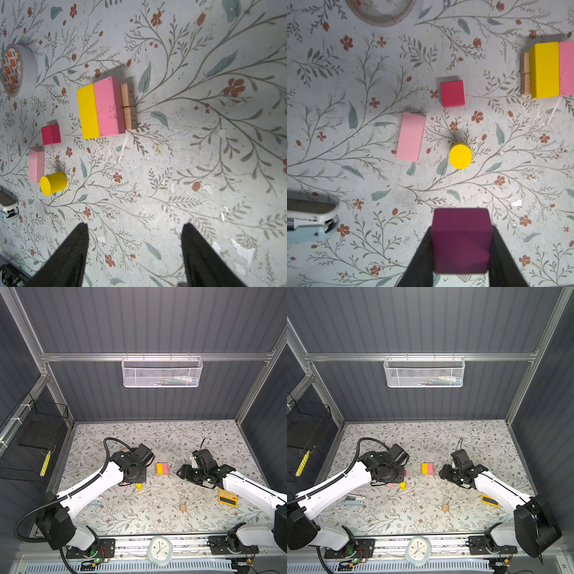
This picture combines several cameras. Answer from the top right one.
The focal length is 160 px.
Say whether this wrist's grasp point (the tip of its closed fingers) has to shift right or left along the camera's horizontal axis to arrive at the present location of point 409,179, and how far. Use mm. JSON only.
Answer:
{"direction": "left", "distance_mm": 46}

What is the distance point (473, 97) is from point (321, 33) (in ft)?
0.707

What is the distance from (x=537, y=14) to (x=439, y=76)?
0.512 ft

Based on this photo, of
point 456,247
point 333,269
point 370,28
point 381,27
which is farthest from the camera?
point 333,269

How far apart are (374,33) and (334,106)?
0.107 meters

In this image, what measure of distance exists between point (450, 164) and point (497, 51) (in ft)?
0.537

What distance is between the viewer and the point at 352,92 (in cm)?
24.7

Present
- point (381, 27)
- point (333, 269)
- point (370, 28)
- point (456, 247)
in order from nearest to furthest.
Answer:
point (456, 247) < point (381, 27) < point (370, 28) < point (333, 269)

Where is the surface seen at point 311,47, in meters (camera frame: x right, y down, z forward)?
(-0.153, -0.119, 0.248)

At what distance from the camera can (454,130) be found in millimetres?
231

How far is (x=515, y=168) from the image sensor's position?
0.732 ft

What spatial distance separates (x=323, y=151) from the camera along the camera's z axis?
0.862ft

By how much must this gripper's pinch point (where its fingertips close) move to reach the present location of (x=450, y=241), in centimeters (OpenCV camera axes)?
(-0.7, -0.6, -1.3)

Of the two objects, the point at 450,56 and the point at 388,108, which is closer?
the point at 450,56

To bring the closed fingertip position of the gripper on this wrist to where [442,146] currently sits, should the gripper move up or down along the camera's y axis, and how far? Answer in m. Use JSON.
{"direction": "up", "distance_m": 0.047}

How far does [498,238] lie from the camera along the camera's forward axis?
7.6 centimetres

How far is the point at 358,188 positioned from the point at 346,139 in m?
0.068

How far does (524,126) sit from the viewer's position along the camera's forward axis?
215 millimetres

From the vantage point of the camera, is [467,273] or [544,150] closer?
[467,273]

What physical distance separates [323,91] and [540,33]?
308mm

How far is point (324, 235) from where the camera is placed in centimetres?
24.7

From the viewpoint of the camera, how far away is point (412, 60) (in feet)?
0.752

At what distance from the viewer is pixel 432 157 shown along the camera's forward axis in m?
0.240

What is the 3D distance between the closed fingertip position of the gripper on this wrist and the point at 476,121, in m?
0.163

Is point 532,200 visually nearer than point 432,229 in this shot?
No

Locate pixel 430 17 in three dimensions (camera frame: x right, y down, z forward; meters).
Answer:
(0.001, -0.157, 0.219)

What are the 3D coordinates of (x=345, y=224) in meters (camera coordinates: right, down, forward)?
(-0.123, 0.115, 0.272)
